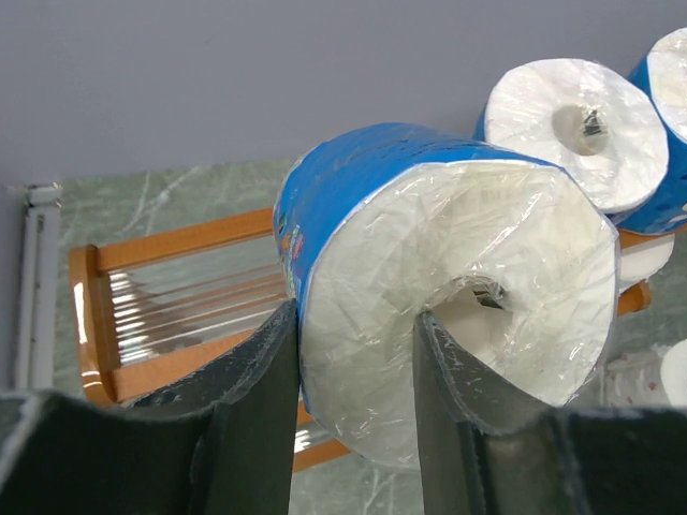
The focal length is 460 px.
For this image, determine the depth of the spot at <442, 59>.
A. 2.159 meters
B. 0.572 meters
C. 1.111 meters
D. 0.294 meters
B

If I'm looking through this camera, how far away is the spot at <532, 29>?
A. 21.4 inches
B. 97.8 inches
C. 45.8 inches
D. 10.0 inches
A

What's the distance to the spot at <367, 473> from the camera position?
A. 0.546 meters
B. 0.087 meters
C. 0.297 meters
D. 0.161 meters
A

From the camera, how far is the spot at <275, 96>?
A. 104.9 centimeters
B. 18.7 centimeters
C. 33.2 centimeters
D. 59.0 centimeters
D

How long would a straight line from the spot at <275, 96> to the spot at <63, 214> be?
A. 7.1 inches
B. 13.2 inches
B

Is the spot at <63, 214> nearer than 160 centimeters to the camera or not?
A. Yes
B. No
A

